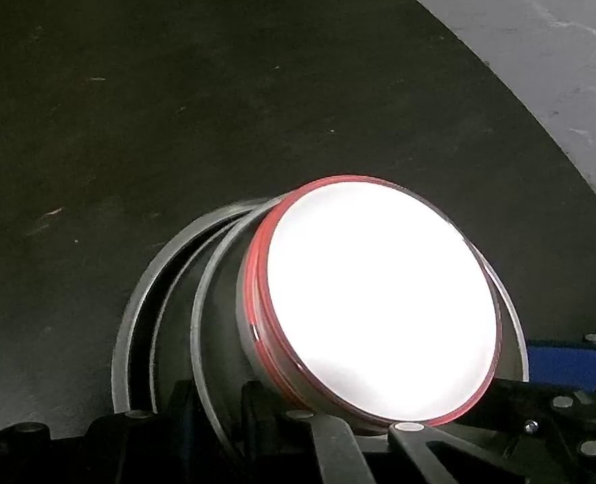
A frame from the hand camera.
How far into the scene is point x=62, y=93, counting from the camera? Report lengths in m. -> The camera is separated from point x=62, y=93 by 0.259 m.
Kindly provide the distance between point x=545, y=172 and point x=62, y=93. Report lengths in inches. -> In the real scene, point x=545, y=172 and point x=62, y=93 are separated by 14.2 in, point to point.
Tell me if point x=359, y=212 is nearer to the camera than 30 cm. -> Yes.
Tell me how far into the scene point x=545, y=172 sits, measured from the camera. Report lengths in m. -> In this image, the depth of point x=545, y=172 is roughly 0.381 m.
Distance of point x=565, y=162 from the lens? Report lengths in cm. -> The distance from the camera to point x=565, y=162 is 40.4 cm.
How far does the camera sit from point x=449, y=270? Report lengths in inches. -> The camera is separated from point x=449, y=270 by 6.9 in.
